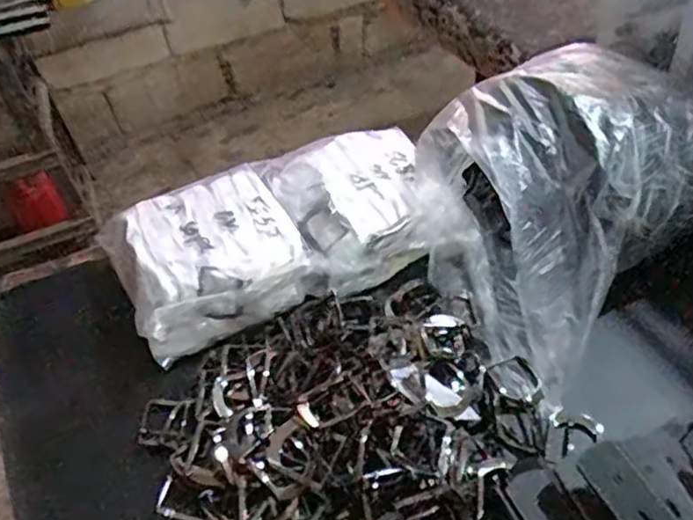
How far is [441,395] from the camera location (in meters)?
0.55

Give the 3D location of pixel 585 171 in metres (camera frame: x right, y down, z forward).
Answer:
(0.211, -0.079, 0.564)

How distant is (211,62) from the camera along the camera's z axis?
7.696 feet

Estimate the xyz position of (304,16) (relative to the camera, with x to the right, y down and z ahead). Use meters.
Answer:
(-0.148, -0.867, 2.297)

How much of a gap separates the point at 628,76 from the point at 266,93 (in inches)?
81.17

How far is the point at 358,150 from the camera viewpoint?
70.6cm

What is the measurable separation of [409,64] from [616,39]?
60.61 inches

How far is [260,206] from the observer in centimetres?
65.5

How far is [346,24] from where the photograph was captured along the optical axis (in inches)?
94.46

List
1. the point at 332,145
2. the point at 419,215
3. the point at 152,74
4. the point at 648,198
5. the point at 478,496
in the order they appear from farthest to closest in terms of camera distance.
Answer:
the point at 152,74 > the point at 332,145 > the point at 419,215 > the point at 648,198 > the point at 478,496

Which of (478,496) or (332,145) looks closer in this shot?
(478,496)

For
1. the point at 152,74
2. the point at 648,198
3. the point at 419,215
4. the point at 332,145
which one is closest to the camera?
the point at 648,198

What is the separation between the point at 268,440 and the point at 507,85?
392 mm

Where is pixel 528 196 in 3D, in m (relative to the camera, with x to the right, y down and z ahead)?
(0.159, -0.056, 0.561)

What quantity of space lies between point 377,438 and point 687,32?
0.54 metres

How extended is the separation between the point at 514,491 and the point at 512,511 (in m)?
0.01

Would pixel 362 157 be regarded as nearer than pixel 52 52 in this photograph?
Yes

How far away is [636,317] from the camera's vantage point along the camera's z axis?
631 millimetres

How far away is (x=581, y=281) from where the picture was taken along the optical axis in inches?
22.48

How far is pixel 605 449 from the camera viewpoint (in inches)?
16.53

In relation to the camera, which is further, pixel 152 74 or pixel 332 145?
pixel 152 74

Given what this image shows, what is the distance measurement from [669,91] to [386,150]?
288 mm

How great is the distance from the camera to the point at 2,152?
5.585 ft
